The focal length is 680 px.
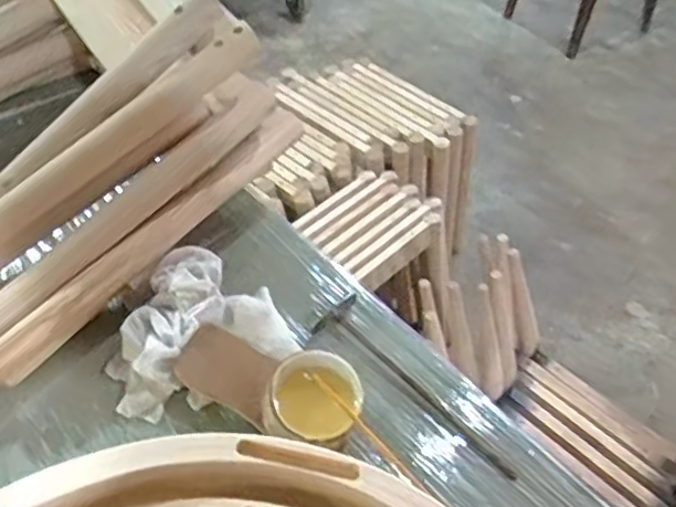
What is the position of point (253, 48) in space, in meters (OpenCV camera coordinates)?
(-0.085, -0.206, 0.675)

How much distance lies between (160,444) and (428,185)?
1.194m

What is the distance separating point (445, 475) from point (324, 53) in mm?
2156

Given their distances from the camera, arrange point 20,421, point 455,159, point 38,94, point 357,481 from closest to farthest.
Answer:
point 357,481, point 20,421, point 38,94, point 455,159

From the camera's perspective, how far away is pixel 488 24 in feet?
8.692

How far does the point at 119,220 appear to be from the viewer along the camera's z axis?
0.678m

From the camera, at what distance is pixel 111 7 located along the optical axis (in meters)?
0.771

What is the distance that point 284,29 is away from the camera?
105.08 inches

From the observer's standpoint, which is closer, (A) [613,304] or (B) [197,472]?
(B) [197,472]

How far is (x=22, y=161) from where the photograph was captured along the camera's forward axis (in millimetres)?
654

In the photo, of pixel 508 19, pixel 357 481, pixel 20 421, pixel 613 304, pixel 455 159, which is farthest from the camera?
pixel 508 19

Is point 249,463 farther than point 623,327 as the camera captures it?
No

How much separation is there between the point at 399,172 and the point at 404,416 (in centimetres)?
94.8

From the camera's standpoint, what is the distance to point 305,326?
69.5 cm

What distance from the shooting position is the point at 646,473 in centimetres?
106.0

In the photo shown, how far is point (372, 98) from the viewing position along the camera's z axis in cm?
159.6

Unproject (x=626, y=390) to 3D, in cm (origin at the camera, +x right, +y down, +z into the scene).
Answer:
(69.9, 33.2, 166.9)

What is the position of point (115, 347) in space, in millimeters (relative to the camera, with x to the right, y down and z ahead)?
(-216, 91, 648)

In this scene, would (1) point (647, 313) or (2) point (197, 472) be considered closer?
(2) point (197, 472)

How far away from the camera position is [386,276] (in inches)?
54.36

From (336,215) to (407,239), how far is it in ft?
0.522

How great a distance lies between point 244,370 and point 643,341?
1.410 meters
